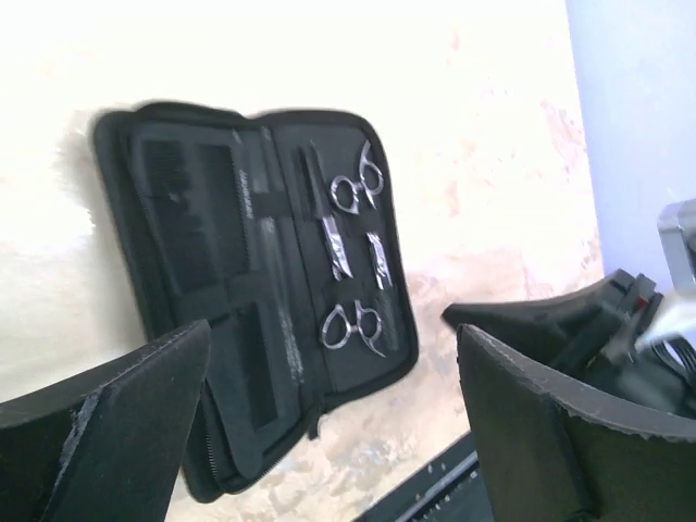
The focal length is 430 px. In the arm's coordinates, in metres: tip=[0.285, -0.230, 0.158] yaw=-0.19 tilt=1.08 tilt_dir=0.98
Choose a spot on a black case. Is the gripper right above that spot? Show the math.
Black case: at (219, 201)
Spot straight below the gripper: (202, 323)
Offset right in the picture ≈ 0.002 m
Offset up in the picture ≈ 0.074 m
Picture right, in the arm's axes = (cos(yaw), sin(yaw)) = (cos(-0.19), sin(-0.19)) = (0.982, -0.189)
Picture up, in the arm's axes = (-sin(yaw), cos(yaw)) = (0.189, 0.982)
Move = offset right × picture right + offset up × picture up = 0.002 × (0.982, -0.189) + 0.074 × (0.189, 0.982) = (0.016, 0.072) m
Goal = tip + move = (0.285, -0.230) + (0.016, 0.072) = (0.301, -0.158) m
Length of the move = √(0.016² + 0.072²) = 0.074 m
Lined up (within 0.02 m)? 0.074 ≥ 0.02, so no
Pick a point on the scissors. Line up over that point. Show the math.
Scissors: at (361, 312)
Spot straight below the gripper: (202, 323)
Offset right in the picture ≈ 0.121 m
Offset up in the picture ≈ 0.007 m
Picture right, in the arm's axes = (cos(yaw), sin(yaw)) = (cos(-0.19), sin(-0.19)) = (0.982, -0.189)
Picture up, in the arm's axes = (-sin(yaw), cos(yaw)) = (0.189, 0.982)
Move = offset right × picture right + offset up × picture up = 0.121 × (0.982, -0.189) + 0.007 × (0.189, 0.982) = (0.120, -0.016) m
Goal = tip + move = (0.285, -0.230) + (0.120, -0.016) = (0.405, -0.246) m
Length of the move = √(0.120² + (-0.016)²) = 0.121 m
Already lined up (within 0.02 m)? 0.121 ≥ 0.02, so no
